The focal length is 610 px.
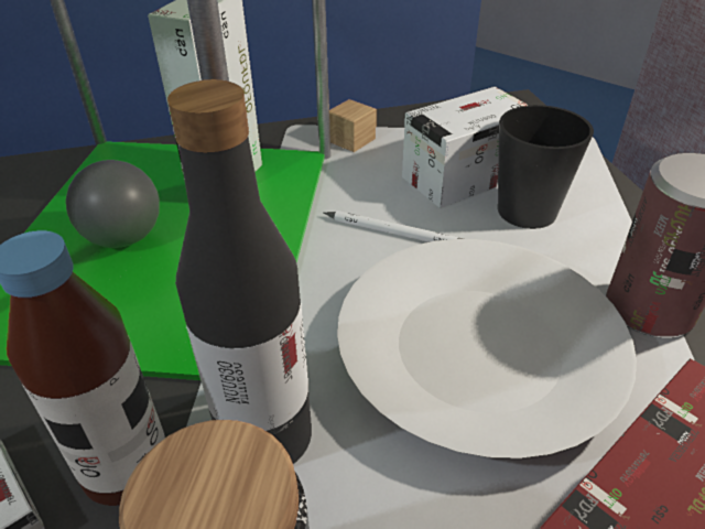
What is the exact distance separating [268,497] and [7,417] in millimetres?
269

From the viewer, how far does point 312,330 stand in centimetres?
45.9

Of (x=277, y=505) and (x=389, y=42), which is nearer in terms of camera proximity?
(x=277, y=505)

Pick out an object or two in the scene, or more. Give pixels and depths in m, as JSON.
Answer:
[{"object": "block", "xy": [353, 125], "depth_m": 0.637}, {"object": "pen", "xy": [389, 227], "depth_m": 0.543}, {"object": "bottle", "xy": [76, 365], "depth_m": 0.280}, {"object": "can", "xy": [664, 251], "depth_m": 0.403}]

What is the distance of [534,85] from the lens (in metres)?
2.74

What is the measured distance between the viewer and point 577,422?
375mm

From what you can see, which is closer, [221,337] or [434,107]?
[221,337]

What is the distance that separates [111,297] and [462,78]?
0.68m

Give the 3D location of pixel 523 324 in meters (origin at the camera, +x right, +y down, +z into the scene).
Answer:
(0.129, 0.045, 0.456)

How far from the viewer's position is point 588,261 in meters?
0.52

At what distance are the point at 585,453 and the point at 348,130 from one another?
402 millimetres

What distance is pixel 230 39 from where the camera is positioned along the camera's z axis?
52.1cm

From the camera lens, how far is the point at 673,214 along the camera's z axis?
1.269 feet

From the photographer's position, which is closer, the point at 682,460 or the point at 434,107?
the point at 682,460

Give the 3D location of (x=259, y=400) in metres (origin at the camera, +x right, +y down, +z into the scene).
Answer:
(-0.049, 0.072, 0.321)

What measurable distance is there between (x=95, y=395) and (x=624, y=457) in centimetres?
25.8

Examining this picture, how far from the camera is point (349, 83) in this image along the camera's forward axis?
915 mm

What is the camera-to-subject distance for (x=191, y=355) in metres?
0.43
